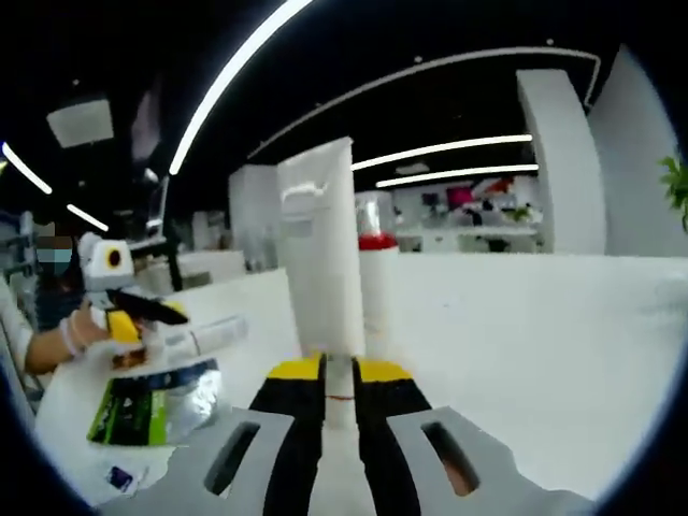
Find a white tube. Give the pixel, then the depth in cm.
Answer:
(320, 259), 12.5 cm

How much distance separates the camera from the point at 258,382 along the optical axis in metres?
0.192

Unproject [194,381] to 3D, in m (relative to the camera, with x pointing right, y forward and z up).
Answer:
(-0.155, 0.177, -0.127)

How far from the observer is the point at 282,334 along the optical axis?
305mm

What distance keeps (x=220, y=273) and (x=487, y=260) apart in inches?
85.18

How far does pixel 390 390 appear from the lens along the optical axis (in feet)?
0.247

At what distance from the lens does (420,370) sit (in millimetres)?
193

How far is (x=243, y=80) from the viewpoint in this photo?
202.7cm

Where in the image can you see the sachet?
(152, 404)

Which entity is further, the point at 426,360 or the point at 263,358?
the point at 263,358

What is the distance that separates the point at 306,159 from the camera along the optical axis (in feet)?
0.432

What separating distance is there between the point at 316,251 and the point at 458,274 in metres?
0.530

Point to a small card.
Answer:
[118, 473]

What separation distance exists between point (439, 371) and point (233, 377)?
0.678ft

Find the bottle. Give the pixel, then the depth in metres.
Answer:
(376, 289), 0.186 metres

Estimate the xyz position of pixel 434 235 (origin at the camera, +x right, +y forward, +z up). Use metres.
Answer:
(0.946, 2.212, 0.246)

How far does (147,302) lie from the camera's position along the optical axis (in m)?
0.210

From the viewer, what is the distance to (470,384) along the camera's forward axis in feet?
0.505

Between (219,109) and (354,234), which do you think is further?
(219,109)

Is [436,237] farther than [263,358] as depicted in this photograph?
Yes

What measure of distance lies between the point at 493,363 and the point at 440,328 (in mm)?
106
